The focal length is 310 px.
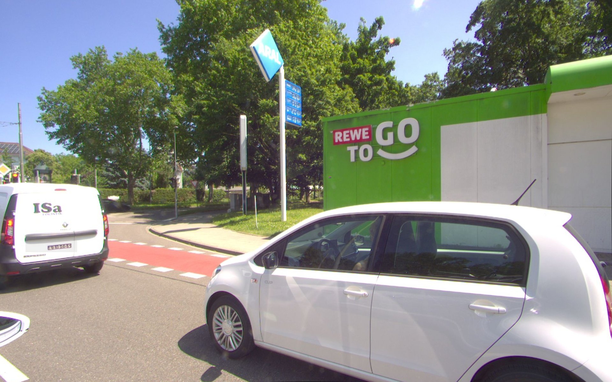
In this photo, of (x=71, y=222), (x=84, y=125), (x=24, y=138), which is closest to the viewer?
(x=71, y=222)

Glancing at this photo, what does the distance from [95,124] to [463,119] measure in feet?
127

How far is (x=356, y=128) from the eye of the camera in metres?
9.54

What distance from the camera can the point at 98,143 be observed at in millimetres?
34795

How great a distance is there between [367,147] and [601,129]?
17.2ft

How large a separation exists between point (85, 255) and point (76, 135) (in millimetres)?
40450

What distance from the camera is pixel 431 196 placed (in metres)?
8.53

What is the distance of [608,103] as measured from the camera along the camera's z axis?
6777mm

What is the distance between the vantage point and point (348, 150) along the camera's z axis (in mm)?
9746

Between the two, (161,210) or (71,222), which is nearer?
(71,222)

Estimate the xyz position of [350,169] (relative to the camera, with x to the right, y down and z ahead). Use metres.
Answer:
(1.38, -0.82, 9.79)

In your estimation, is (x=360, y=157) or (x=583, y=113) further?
(x=360, y=157)

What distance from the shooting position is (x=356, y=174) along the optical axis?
31.9 feet

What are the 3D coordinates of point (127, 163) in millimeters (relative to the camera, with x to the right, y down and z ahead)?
(-22214, -4042, 38930)

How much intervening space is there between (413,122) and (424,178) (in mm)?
1513

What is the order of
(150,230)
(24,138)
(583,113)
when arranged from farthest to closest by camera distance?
(24,138) > (150,230) > (583,113)

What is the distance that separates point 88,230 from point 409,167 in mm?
7741

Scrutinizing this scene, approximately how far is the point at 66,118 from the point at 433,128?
4130 cm

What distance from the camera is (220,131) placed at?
25114 millimetres

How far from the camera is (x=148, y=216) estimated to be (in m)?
25.2

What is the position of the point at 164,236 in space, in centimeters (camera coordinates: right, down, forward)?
(-576, 153, 1273)

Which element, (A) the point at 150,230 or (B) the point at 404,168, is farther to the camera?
(A) the point at 150,230

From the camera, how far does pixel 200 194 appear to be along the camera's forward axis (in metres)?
65.5
